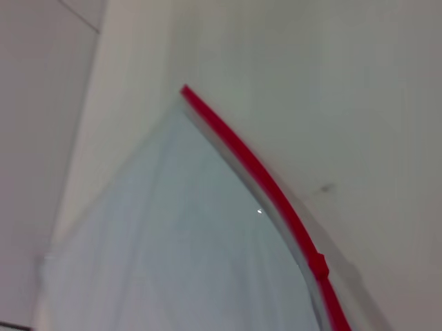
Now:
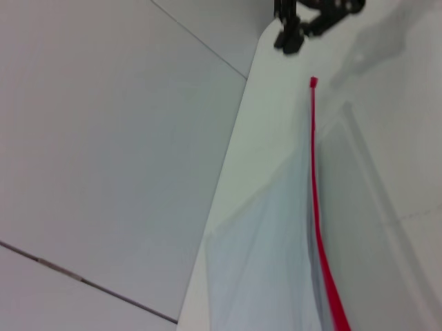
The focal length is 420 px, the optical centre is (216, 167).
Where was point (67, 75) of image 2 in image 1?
out of view
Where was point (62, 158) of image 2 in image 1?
out of view
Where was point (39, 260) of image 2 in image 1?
out of view
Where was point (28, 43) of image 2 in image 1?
out of view
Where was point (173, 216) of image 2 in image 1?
[18, 203]
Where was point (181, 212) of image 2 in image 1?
[29, 197]
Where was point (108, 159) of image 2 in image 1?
out of view
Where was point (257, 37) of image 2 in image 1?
out of view
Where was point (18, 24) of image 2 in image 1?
out of view
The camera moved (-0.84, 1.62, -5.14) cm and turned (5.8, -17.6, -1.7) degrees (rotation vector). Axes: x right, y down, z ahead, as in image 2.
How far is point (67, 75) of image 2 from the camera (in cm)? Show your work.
Same point in image 1: out of view, so can't triangulate
Depth: about 43.0 cm
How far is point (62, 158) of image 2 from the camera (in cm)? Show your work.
Same point in image 1: out of view, so can't triangulate
Depth: about 40.6 cm
